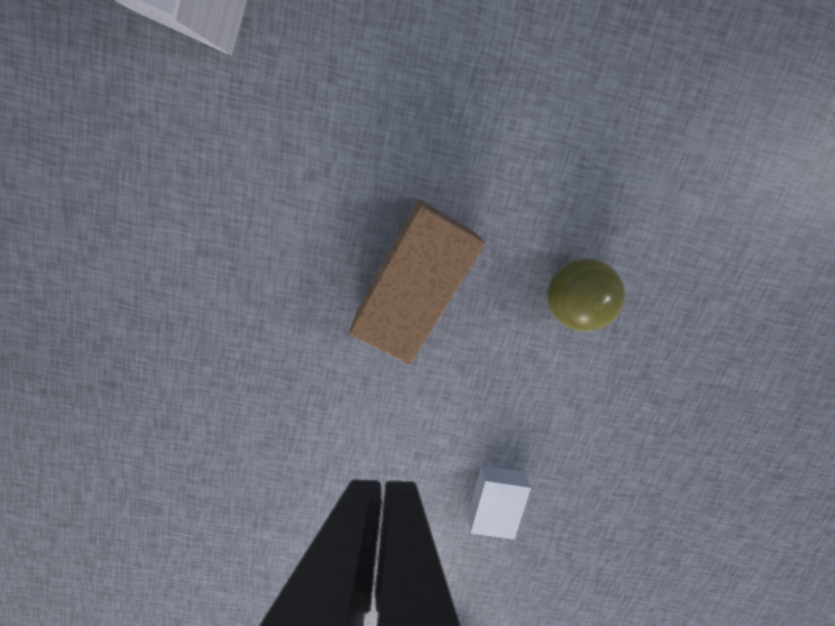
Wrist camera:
The gap from the gripper tips to the ball is around 5.9 inches.
For the fingers to line up with the spot at <729, 464>, the hand should shift 8.6 inches to the right.
The left/right gap between the gripper fingers and the block @ <499, 502> measures 2.3 inches to the right.
The lateral move that lines the hand up with the box @ <415, 282> is 0.2 inches to the right.
The distance separating the spot at <654, 371> from the fingertips is 8.8 inches.
The distance from the camera to the box @ <415, 282> is 8.6 inches.
Relative to the jaws, the side-to-side position of the spot at <274, 466> is 3.5 inches to the left.
